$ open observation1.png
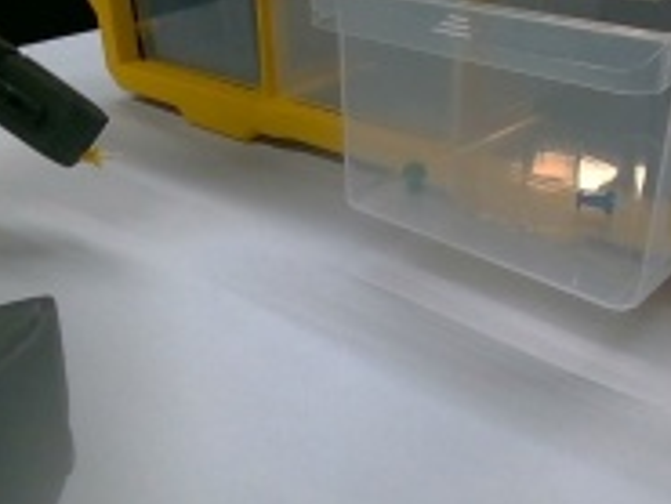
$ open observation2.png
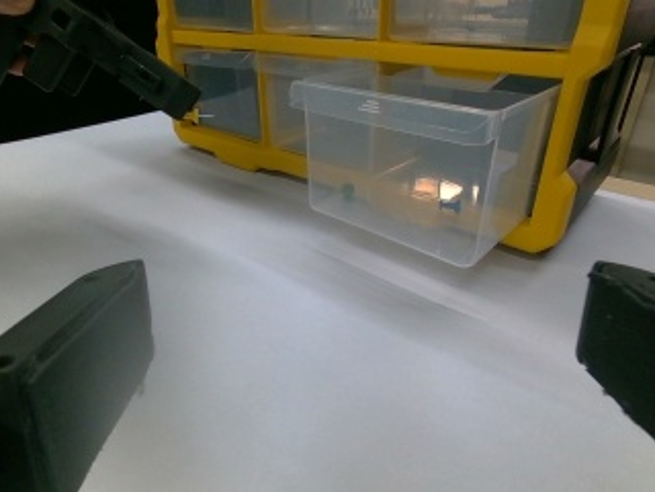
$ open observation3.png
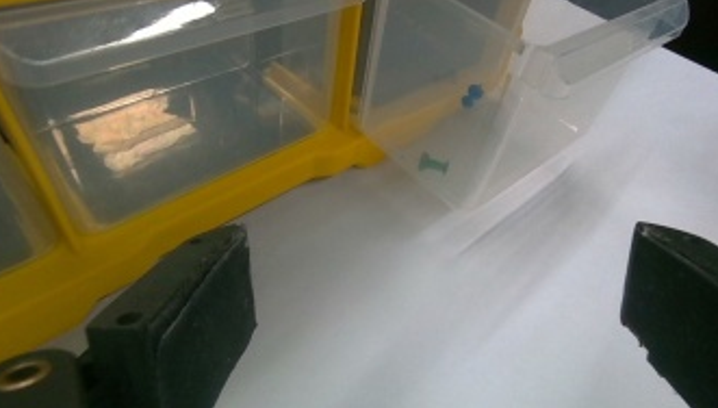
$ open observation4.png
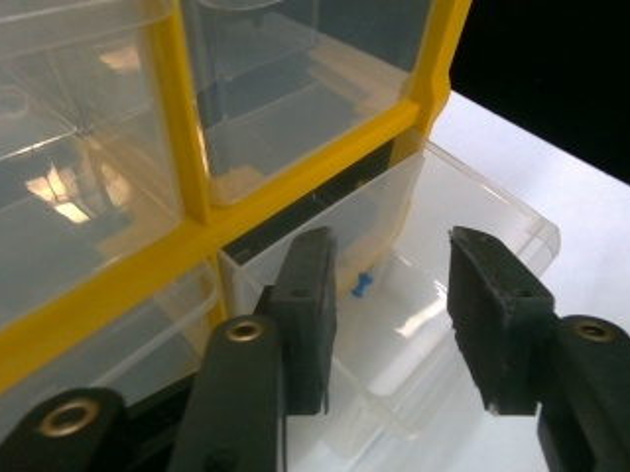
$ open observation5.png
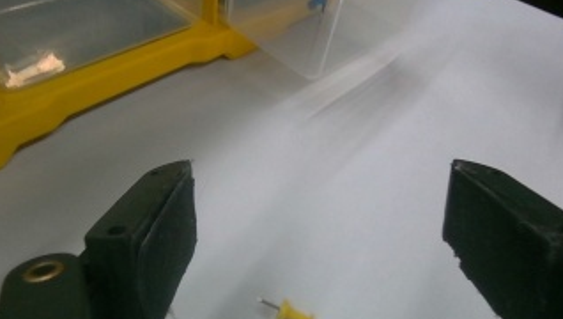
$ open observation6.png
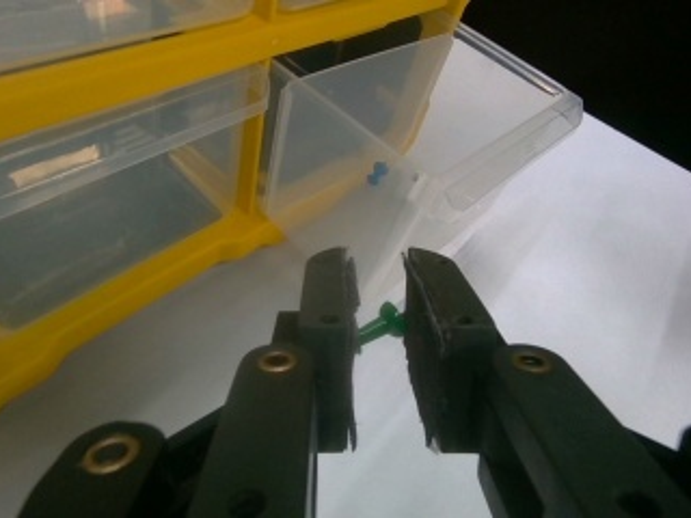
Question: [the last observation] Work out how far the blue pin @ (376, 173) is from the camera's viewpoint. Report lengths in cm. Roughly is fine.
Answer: 16 cm

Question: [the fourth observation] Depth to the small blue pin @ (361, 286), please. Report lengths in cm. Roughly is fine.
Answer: 24 cm

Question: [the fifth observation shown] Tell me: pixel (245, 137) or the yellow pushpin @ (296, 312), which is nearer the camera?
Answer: the yellow pushpin @ (296, 312)

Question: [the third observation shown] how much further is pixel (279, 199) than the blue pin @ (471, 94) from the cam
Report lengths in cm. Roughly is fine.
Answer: 6 cm

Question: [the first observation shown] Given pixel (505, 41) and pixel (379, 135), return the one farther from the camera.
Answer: pixel (379, 135)

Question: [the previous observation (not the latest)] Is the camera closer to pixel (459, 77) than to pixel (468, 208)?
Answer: no

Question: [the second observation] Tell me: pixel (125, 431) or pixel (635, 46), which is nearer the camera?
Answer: pixel (125, 431)

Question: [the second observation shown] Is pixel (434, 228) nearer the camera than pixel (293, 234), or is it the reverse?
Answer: pixel (434, 228)

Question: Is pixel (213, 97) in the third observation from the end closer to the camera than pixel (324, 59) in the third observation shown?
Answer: yes

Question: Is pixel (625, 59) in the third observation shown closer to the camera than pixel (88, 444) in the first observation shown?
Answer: yes

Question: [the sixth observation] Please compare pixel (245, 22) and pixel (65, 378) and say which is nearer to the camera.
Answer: pixel (245, 22)

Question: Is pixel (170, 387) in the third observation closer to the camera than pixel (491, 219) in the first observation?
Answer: yes

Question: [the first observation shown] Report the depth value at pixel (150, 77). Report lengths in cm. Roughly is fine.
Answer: 46 cm

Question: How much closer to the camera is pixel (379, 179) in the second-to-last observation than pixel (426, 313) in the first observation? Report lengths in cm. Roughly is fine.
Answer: 6 cm

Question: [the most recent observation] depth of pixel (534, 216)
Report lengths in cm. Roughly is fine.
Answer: 33 cm

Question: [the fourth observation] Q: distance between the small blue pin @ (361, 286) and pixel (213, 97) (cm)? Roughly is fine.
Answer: 15 cm

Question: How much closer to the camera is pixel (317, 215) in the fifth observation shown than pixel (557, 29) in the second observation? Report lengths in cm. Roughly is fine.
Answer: 4 cm

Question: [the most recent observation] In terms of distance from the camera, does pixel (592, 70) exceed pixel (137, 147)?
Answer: yes

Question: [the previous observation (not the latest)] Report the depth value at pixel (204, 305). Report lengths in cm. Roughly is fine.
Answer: 15 cm

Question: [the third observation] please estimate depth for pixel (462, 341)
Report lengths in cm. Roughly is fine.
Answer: 19 cm

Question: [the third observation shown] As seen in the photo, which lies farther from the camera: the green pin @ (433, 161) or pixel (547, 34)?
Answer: pixel (547, 34)

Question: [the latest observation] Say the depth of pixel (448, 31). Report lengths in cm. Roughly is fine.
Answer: 24 cm

